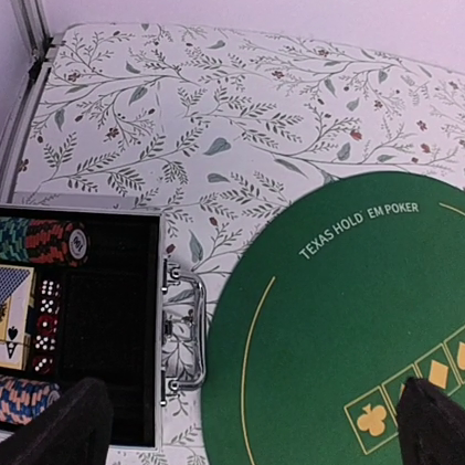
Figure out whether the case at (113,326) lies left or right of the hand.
Left.
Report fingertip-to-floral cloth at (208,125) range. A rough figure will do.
36 centimetres.
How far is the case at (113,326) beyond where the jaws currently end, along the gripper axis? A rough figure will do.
17 centimetres.
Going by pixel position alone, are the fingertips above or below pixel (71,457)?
Above.
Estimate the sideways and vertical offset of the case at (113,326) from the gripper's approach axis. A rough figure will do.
12 centimetres to the left, 13 centimetres down.
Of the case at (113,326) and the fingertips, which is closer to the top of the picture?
The case at (113,326).
